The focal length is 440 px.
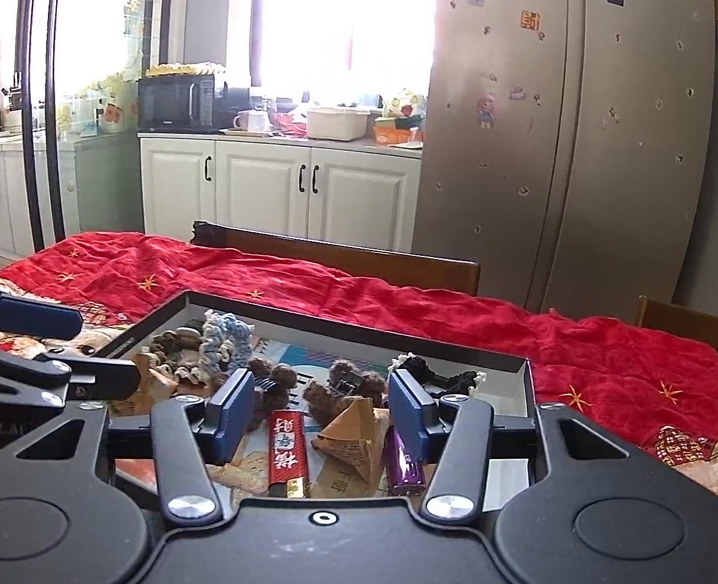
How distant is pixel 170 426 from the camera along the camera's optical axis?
0.260 ft

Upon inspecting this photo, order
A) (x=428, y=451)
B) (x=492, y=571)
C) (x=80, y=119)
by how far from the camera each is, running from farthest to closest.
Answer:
(x=80, y=119), (x=428, y=451), (x=492, y=571)

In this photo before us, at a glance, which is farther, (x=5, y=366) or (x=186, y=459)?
(x=5, y=366)

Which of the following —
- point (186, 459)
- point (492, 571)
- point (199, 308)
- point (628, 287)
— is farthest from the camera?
point (628, 287)

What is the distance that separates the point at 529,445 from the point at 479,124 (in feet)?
4.011

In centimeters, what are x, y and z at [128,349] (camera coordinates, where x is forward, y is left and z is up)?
(32.7, 18.9, -5.0)

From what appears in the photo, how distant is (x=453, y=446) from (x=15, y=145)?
108.40 inches

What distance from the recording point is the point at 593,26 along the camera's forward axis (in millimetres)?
950

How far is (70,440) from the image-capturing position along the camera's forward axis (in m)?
0.070

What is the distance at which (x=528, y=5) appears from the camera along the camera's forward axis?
0.976m

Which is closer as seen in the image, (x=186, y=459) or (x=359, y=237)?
(x=186, y=459)

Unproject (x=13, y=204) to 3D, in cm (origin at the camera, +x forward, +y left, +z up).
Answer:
(197.8, 203.1, 50.1)

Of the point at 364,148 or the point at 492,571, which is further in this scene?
the point at 364,148

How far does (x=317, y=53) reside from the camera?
1954mm

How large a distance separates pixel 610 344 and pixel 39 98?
1993 mm

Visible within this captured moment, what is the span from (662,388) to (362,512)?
43.9 cm

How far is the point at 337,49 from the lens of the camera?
6.301ft

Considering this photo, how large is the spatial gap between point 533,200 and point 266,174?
107.6 centimetres

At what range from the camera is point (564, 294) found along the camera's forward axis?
4.152 feet

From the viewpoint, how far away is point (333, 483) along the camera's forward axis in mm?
258

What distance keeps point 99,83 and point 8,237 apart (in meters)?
1.258

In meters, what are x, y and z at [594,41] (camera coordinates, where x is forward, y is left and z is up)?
(0.967, -0.683, 0.689)

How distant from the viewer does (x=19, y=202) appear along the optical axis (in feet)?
6.423
